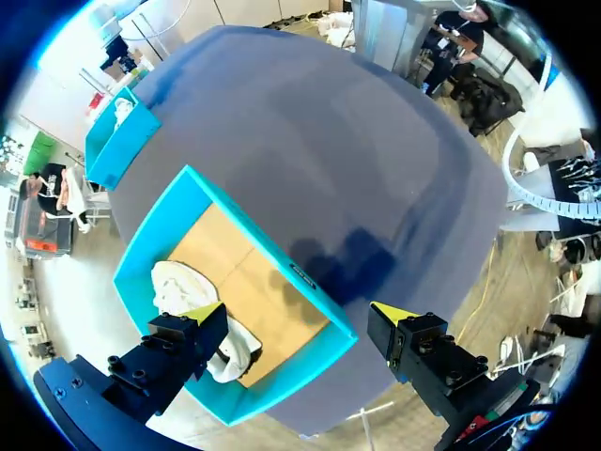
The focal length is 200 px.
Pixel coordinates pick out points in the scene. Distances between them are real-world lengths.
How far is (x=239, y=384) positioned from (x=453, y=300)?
529mm

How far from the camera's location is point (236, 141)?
44.0cm

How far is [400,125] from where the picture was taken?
411 mm

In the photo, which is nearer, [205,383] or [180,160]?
[205,383]

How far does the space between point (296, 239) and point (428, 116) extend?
1.687 feet

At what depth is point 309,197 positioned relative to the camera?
40.1cm

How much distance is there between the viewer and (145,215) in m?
0.436

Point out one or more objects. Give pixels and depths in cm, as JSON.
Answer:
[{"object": "shoe", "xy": [183, 292], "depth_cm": 31.9}]

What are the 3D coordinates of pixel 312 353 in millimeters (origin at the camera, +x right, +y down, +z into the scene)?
(23, 208, 288)

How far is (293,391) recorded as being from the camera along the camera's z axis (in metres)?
0.215

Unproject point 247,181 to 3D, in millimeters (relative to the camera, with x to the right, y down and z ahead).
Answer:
(-113, -106, 418)

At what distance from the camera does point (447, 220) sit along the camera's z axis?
14.47 inches

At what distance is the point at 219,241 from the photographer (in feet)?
1.313

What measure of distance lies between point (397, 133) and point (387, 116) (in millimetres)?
57

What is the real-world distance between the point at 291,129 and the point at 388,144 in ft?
0.767

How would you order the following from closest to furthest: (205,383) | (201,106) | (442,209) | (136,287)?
(205,383)
(136,287)
(442,209)
(201,106)

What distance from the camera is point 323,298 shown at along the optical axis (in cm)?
28.4

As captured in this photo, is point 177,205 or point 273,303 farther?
point 273,303
